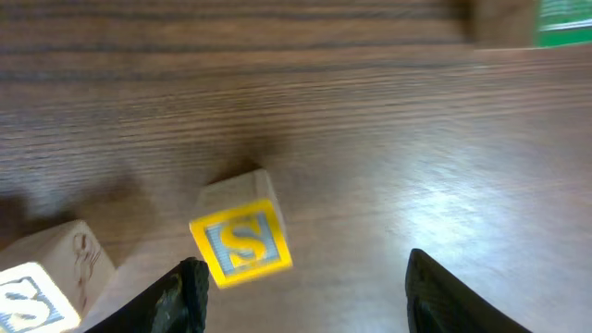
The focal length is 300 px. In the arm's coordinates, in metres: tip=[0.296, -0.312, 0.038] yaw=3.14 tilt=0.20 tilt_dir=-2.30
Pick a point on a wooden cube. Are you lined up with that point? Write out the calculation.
Wooden cube: pixel (237, 226)
Going straight down, the gripper lands at: (287, 242)
Gap right in the image: about -0.018 m
Gap up in the image: about 0.008 m
Image right, in the arm's axes = (cos(yaw), sin(yaw)) = (cos(3.14), sin(3.14)) = (-1.000, 0.002)
Image up, in the arm's axes = (-sin(yaw), cos(yaw)) = (-0.002, -1.000)
Move = gap right * image right + gap up * image up = -0.018 * (-1.000, 0.002) + 0.008 * (-0.002, -1.000) = (0.018, -0.008) m
Target = tip + move = (0.296, -0.312) + (0.018, -0.008) = (0.314, -0.320) m
Length of the move = sqrt(0.018^2 + (-0.008)^2) = 0.01970 m
Lined up (within 0.02 m)? 0.01970 < 0.02, so yes
